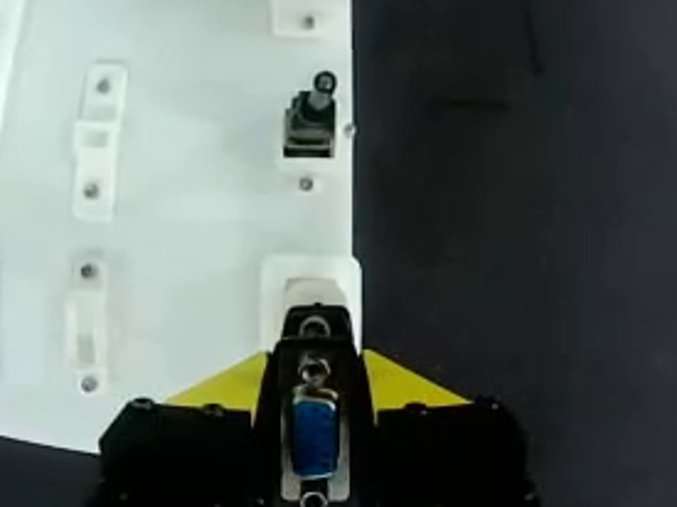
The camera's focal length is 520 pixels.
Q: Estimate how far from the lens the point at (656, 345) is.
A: It's about 0.212 metres away.
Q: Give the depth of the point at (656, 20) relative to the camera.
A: I'd say 0.217 metres.
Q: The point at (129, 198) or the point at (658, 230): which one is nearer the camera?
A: The point at (129, 198) is closer.
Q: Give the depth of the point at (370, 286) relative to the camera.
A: Around 0.196 metres.
